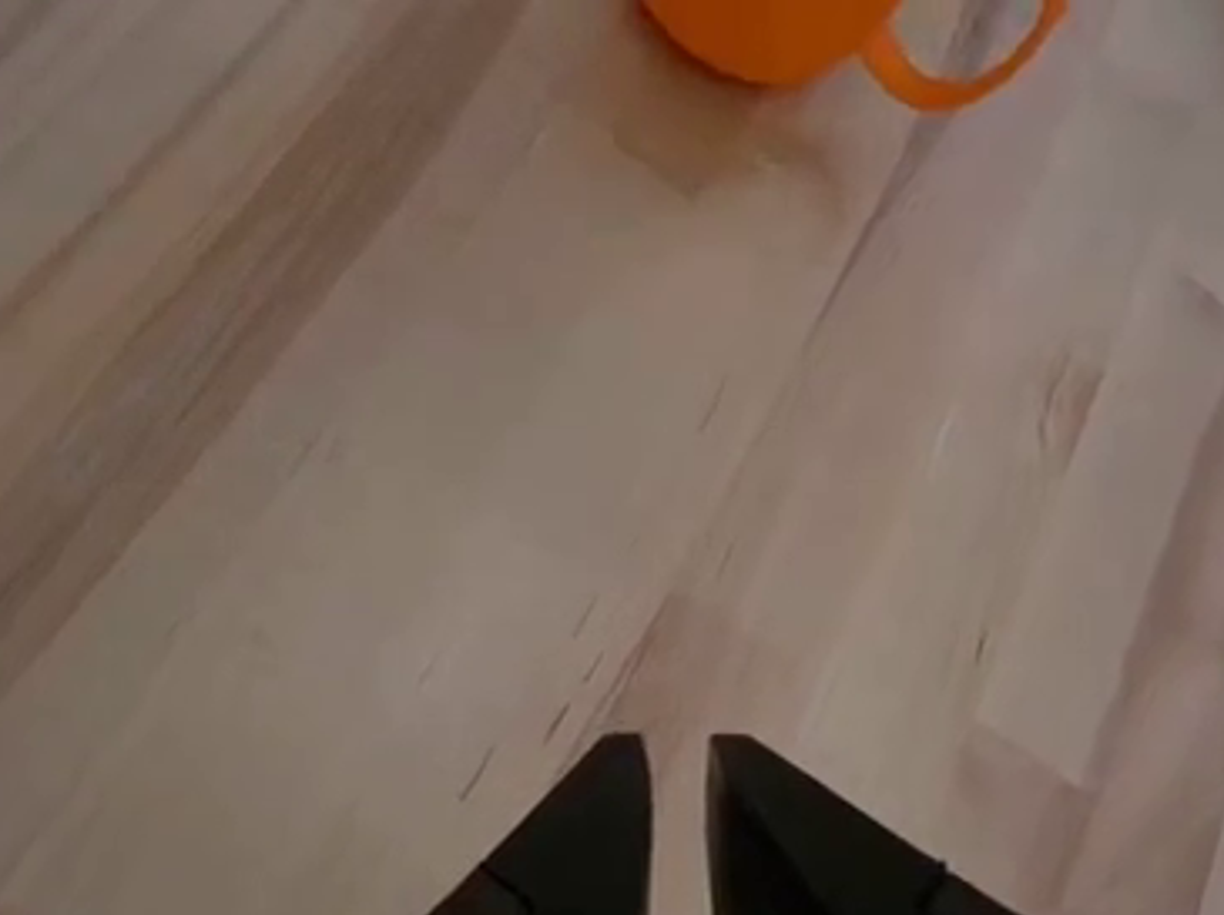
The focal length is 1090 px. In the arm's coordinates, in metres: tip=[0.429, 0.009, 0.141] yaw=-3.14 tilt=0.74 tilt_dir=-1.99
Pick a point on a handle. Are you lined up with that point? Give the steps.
Handle: at (927, 92)
Where the gripper would land, going straight down: (408, 891)
Gap right in the image ≈ 0.136 m
Gap up in the image ≈ 0.233 m
Image right, in the arm's axes = (cos(yaw), sin(yaw)) = (cos(-3.14), sin(-3.14)) = (-1.000, -0.002)
Image up, in the arm's axes = (-sin(yaw), cos(yaw)) = (0.002, -1.000)
Move = gap right × image right + gap up × image up = 0.136 × (-1.000, -0.002) + 0.233 × (0.002, -1.000) = (-0.136, -0.233) m
Target = tip + move = (0.429, 0.009) + (-0.136, -0.233) = (0.293, -0.224) m
Distance to move = √((-0.136)² + (-0.233)²) = 0.270 m
Lined up (within 0.02 m)? 0.270 ≥ 0.02, so no
